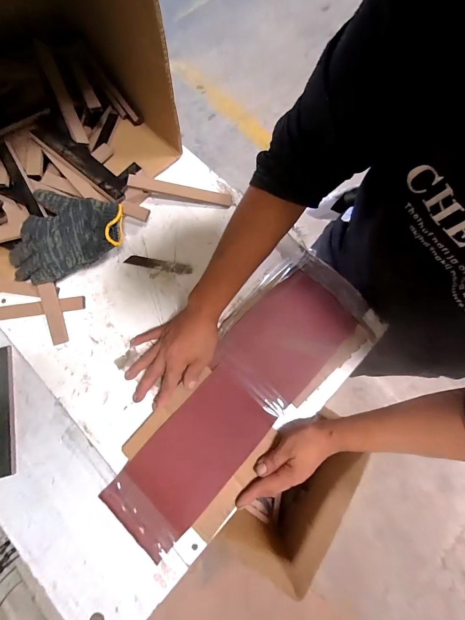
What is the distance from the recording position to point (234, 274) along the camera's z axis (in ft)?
1.157

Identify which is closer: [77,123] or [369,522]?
[77,123]

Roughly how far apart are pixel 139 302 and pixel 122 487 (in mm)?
256

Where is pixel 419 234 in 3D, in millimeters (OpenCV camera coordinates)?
(160, -66, 243)

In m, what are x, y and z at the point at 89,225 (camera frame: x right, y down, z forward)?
(-0.215, -0.129, 0.415)

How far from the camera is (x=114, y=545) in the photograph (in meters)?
0.399

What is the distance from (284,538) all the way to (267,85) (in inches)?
88.30

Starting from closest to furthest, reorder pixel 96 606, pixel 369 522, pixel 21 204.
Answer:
pixel 96 606
pixel 21 204
pixel 369 522

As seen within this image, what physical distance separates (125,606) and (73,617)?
2.50 inches

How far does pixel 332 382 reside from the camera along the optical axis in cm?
43.8

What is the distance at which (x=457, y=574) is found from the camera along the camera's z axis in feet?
3.768

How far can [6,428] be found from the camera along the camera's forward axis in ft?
1.374

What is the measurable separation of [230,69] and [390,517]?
92.23 inches

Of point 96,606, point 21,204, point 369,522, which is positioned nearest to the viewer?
point 96,606

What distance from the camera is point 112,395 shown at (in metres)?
0.433

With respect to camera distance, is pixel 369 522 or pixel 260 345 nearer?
pixel 260 345

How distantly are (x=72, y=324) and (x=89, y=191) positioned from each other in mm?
211

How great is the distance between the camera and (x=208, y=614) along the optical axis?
1193 millimetres

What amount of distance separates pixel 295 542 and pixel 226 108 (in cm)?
207.4

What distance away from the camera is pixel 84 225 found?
41.8cm

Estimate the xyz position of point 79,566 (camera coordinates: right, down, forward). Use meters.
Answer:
(-0.197, 0.325, 0.393)

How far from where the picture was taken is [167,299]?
1.497 feet

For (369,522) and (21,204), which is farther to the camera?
(369,522)
